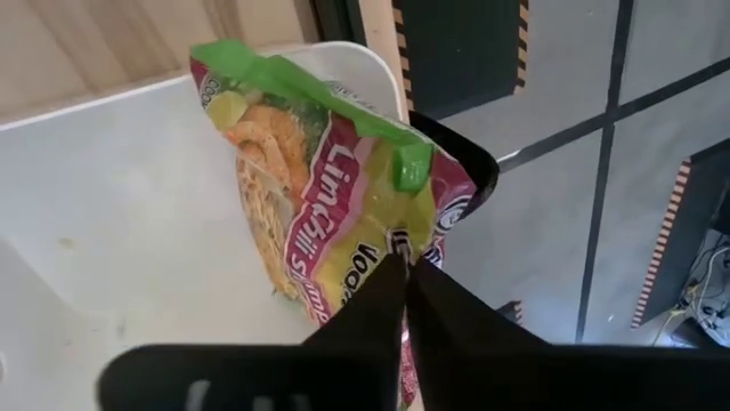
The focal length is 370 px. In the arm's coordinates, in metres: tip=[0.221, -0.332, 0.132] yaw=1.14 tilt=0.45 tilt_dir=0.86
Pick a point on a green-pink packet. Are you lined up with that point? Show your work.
Green-pink packet: at (321, 194)
Where the gripper would land: (293, 146)
Error right in the image ≈ -0.017 m, ignoring height (the point only appears right of the landing spot because of the viewpoint)
Error up in the image ≈ 0.018 m, ignoring height (the point only appears below the landing spot because of the viewpoint)
Image right, in the arm's axes = (cos(yaw), sin(yaw)) = (cos(1.14), sin(1.14)) = (0.418, 0.909)
Image up, in the arm's axes = (-sin(yaw), cos(yaw)) = (-0.909, 0.418)
Move = error right · image right + error up · image up = -0.017 · (0.418, 0.909) + 0.018 · (-0.909, 0.418) = (-0.023, -0.008) m
New position = tip + move = (0.221, -0.332) + (-0.023, -0.008) = (0.198, -0.340) m
Distance to move = √((-0.023)² + (-0.008)²) = 0.024 m
Lined up (within 0.02 m)? 0.024 ≥ 0.02, so no
